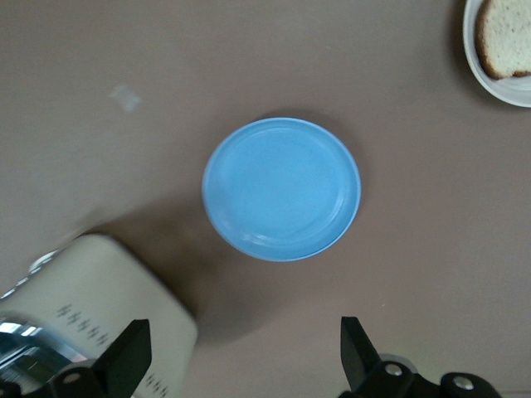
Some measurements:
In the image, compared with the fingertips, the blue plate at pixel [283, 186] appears higher.
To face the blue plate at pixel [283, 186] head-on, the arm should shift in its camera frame up.
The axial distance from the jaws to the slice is 7.5in.
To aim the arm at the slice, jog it 10.0in to the right and 9.3in up.
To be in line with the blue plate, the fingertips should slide 1.2in to the right.
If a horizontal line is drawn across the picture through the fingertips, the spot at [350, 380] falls below it.
